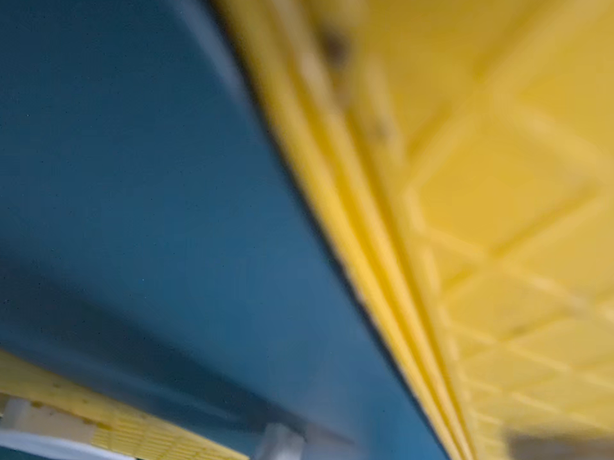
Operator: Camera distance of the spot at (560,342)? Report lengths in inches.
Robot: The depth is 1.8 inches.
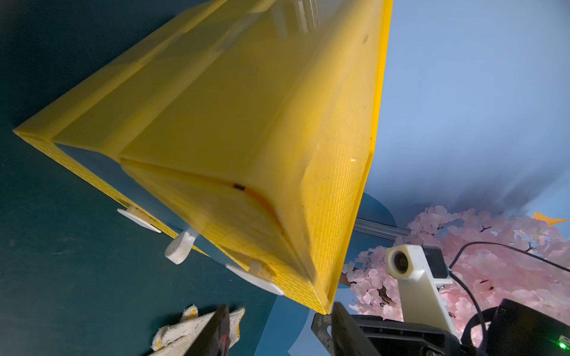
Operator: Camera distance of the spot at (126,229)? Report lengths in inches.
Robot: The depth is 8.9 inches.
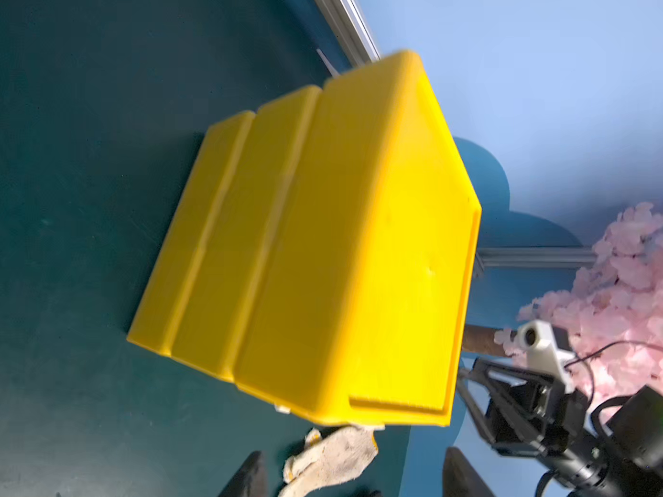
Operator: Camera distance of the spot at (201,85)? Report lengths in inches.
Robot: The depth is 13.0 inches.
